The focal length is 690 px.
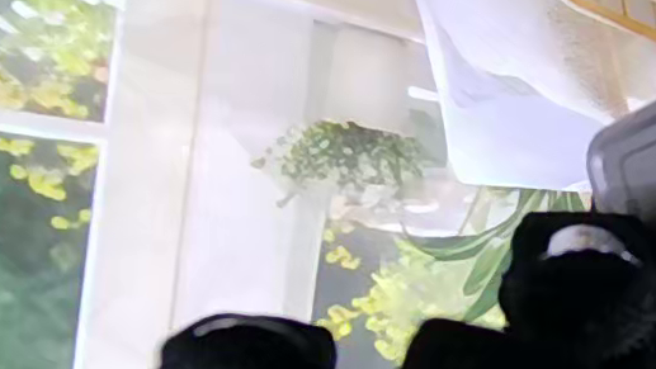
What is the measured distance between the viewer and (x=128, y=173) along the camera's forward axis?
43.2cm

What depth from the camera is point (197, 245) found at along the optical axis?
17.58 inches

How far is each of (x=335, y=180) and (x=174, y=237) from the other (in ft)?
0.354

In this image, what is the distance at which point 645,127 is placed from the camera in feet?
0.335

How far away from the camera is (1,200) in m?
0.408

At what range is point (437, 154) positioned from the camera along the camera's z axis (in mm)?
509

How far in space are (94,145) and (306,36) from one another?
0.144 metres

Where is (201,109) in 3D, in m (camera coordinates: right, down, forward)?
(-0.071, -0.044, 0.448)

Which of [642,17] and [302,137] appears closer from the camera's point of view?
[302,137]

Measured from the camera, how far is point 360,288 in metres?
0.490

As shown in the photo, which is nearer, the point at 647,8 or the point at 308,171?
the point at 308,171

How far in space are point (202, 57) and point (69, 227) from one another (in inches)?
4.83

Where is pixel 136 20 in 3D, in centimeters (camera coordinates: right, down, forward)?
(-10.4, -9.3, 43.8)

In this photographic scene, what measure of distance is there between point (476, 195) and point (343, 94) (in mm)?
130

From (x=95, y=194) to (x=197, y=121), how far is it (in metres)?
0.070

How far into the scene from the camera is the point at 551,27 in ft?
1.757

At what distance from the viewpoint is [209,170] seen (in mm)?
450

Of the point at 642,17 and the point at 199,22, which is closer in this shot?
the point at 199,22

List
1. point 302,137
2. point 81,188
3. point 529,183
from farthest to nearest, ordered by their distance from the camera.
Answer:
point 529,183 → point 302,137 → point 81,188

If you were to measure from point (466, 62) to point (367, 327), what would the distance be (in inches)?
8.09

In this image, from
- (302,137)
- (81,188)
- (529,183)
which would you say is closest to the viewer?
(81,188)

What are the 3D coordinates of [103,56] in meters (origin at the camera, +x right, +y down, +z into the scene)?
(-0.119, -0.070, 0.430)

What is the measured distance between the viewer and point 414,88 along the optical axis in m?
0.499
